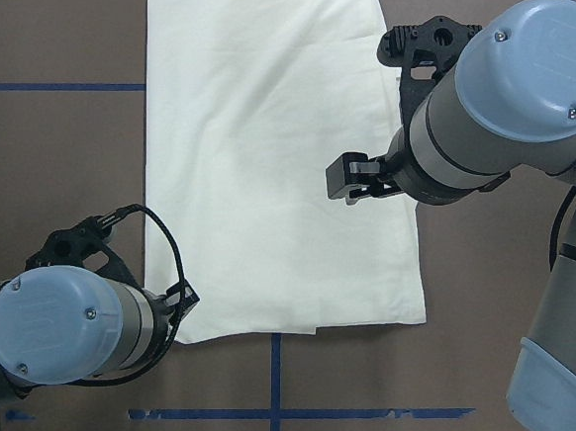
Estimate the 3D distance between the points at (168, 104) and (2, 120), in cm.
21.6
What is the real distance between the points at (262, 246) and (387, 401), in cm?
22.3
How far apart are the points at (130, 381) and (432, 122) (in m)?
0.486
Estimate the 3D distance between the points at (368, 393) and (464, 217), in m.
0.239
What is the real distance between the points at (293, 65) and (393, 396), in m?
0.426
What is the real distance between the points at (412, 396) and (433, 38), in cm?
42.5
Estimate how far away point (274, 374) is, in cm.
77.4
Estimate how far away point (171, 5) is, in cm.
92.4
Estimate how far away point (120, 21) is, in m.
0.934
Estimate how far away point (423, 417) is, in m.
0.759
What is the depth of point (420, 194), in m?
0.532
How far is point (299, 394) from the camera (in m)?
0.763
